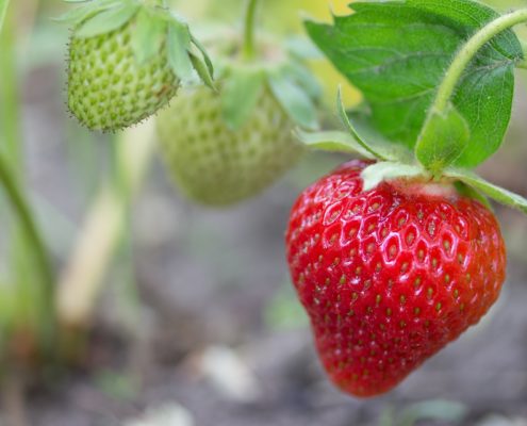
Prompt: Need depth of the green leaf @ (332, 142) from the camera. Use cm.
Response: about 23.2 cm

Prompt: Can you tell how far the ripe red strawberry @ (391, 274) is from the camera? Use cm.
Response: about 22.3 cm

Prompt: Less than 10 cm between the lens and the spot at pixel (392, 76)? Write 1 for yes and 0 for no.
Response: 0

Prompt: What's the straight distance from the spot at pixel (433, 179) over to the ripe red strawberry @ (391, 274)? Use cm.
Response: about 1.7 cm

